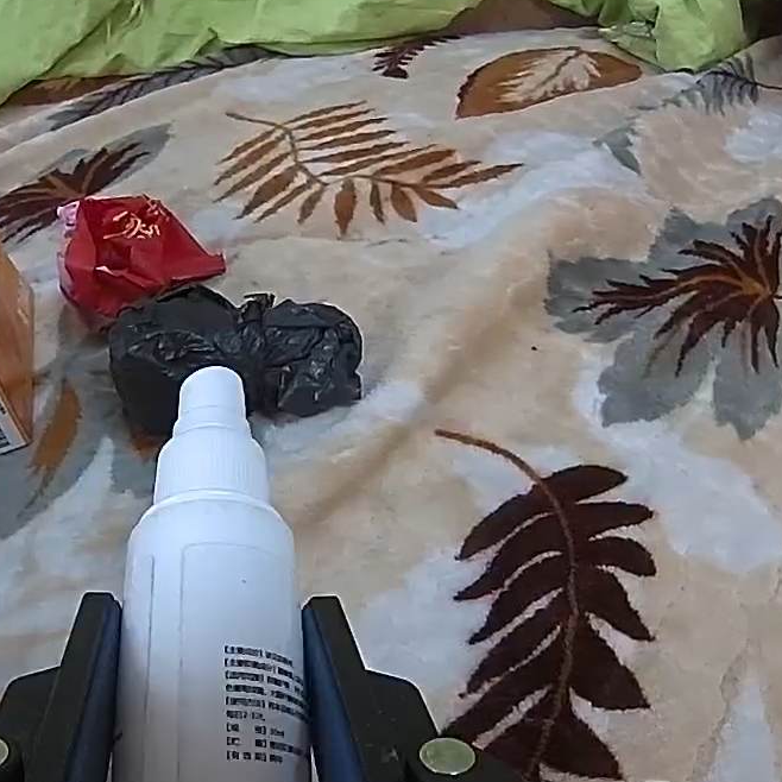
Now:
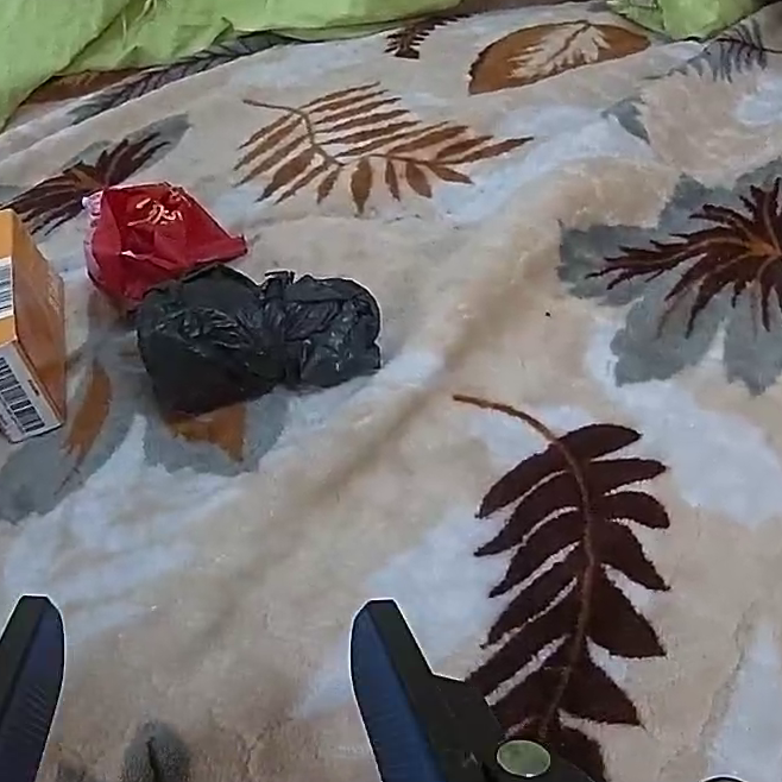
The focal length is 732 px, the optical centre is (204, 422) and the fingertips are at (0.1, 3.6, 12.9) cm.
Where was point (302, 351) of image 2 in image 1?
[280, 378]
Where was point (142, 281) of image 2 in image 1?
[116, 297]
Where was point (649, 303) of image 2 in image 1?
[638, 340]
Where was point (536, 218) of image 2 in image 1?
[526, 247]
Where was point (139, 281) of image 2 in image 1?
[113, 297]
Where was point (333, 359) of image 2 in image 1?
[312, 388]
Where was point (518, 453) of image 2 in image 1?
[501, 493]
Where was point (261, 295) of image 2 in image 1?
[240, 319]
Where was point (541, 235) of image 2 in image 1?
[530, 266]
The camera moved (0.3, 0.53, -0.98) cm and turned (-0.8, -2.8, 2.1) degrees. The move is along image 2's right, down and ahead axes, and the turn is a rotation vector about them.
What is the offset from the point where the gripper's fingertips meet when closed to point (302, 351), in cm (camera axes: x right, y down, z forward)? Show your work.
Match in image 1: (280, 378)
Lens distortion: small
With the camera's turn undone = (280, 378) rotated by (0.8, 2.8, -2.1) degrees = (315, 364)
Shift in x = 315 - 302 = 13 px
Pixels from centre = 315 - 204 = 111 px
Depth = (focal length * move right - pixels from centre * move ahead) / shift = (732 * 0.3 - 111 * (-0.98)) / 13 = (219.6 - (-108.78)) / 13 = 328.38 / 13 = 25.3 cm
Right of the camera = (x - centre x) * depth / focal length = (302 - 204) * 25.3 / 732 = 3.4 cm
Down from the camera = (y - centre y) * depth / focal length = (351 - 422) * 25.3 / 732 = -2.5 cm
From the fingertips = (right, down, depth) - fingertips = (3.4, -2.5, 25.3) - (0.1, 3.6, 12.9) = (3.3, -6.1, 12.4) cm
Between the fingers? no
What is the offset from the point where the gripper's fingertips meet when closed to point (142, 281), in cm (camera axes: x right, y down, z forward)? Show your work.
Match in image 1: (116, 297)
Lens distortion: small
With the camera's turn undone = (116, 297) rotated by (0.8, 2.8, -2.1) degrees = (147, 290)
Shift in y = 290 - 281 = 9 px, too small to triangulate
Depth by eye: about 27.5 cm
Right of the camera = (x - centre x) * depth / focal length = (142 - 204) * 27.5 / 732 = -2.3 cm
Down from the camera = (y - centre y) * depth / focal length = (281 - 422) * 27.5 / 732 = -5.3 cm
From the fingertips = (right, down, depth) - fingertips = (-2.3, -5.3, 27.5) - (0.1, 3.6, 12.9) = (-2.4, -8.9, 14.6) cm
Between the fingers? no
